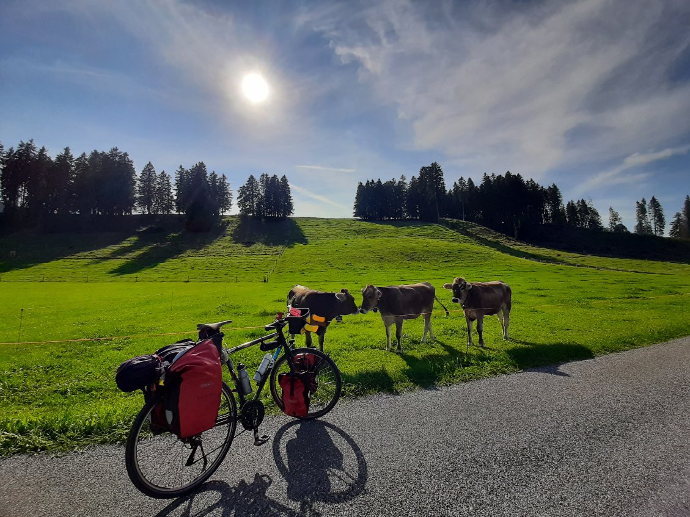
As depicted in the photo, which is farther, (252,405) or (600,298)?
(600,298)

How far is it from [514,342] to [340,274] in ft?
112

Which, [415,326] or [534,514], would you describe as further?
[415,326]

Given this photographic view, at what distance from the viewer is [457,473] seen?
3988 millimetres

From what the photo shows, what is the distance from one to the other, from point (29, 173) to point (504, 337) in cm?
11037

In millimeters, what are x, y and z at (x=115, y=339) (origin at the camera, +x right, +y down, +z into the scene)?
(-10191, 3626, 13422)

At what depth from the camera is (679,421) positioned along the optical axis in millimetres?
5378

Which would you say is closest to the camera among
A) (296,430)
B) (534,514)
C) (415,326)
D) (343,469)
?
(534,514)

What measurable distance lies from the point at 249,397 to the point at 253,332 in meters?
8.69

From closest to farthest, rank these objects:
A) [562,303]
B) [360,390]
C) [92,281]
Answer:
1. [360,390]
2. [562,303]
3. [92,281]

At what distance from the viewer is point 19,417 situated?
5.65 metres

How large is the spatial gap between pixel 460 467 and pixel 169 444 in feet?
13.7

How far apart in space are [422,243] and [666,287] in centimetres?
4331

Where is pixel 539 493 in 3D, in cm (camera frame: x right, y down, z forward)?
(236, 286, 367)

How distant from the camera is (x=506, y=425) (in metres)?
5.20

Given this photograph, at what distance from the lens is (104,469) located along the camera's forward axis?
4.14 metres

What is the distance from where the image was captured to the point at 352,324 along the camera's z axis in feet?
51.8

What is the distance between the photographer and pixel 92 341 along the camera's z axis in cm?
1348

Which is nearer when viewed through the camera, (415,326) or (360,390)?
(360,390)

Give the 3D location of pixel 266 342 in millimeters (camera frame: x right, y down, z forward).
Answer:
(-1445, 1542, 5541)

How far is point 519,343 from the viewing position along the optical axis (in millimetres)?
10874

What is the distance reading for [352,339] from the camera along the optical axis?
39.2 feet

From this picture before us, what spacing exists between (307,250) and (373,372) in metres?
61.4
